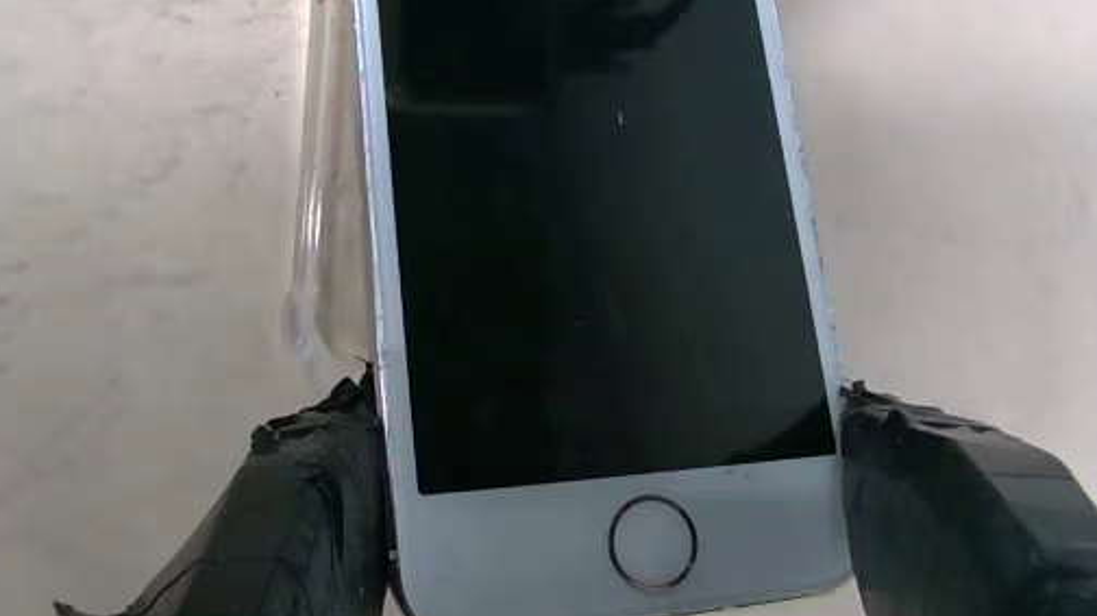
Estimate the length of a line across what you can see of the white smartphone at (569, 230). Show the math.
True span ≈ 5.5 cm
Edge pixels: (370, 245), (811, 214)
Apparent span = √((811 - 370)² + (245 - 214)²) = 442 px
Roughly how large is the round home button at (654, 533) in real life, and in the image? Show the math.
True span ≈ 1.0 cm
Edge pixels: (654, 497), (654, 590)
Apparent span = 590 - 497 = 93 px
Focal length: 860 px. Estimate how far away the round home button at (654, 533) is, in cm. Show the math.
Depth = focal length · true span / apparent span = 860 · 1.0 / 93 = 9.2 cm
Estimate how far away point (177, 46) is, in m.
0.119
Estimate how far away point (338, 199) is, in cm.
12.2
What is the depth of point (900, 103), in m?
0.147
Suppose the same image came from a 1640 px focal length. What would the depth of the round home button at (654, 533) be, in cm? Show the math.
Depth = focal length · true span / apparent span = 1640 · 1.0 / 93 = 17.6 cm
